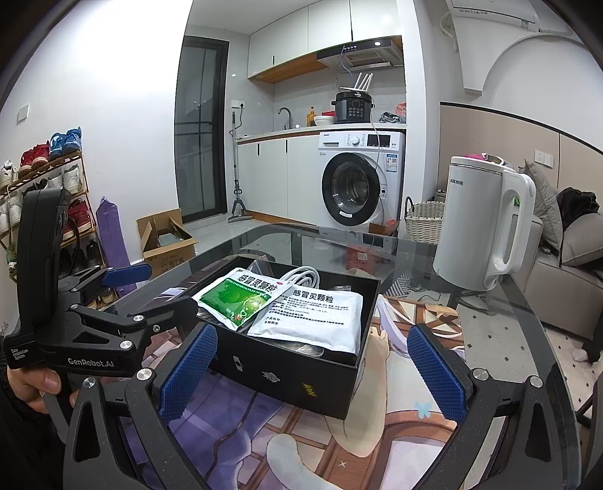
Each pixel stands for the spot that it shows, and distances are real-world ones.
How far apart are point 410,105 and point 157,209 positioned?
1735mm

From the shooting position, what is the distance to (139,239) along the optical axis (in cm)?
123.2

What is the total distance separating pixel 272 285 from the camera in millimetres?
205

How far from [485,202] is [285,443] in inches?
16.02

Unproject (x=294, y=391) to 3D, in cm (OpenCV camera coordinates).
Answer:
(-1.4, 10.3, 16.3)

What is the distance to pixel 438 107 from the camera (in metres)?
1.25

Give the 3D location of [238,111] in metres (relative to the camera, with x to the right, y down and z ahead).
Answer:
(-0.815, -1.668, 2.075)

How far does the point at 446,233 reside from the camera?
1.236 feet

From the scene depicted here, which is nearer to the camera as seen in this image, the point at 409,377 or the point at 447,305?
the point at 409,377

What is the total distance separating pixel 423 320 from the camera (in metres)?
0.28

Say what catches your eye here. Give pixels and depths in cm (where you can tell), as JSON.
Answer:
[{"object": "white electric kettle", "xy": [486, 222], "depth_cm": 29.5}, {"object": "black open box", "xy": [302, 373], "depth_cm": 14.9}, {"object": "green-and-white medicine sachet", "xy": [237, 298], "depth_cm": 19.6}, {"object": "white sachet", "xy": [313, 317], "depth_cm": 17.8}, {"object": "white cable", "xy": [302, 277]}]

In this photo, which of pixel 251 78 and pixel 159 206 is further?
pixel 251 78

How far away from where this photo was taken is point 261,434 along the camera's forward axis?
5.70 inches

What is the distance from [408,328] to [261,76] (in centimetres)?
282.9

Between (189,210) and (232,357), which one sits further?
(189,210)

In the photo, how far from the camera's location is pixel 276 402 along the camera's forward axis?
17.6 centimetres

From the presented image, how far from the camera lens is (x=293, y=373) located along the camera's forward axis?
152 millimetres

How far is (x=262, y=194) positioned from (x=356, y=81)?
4.553 feet
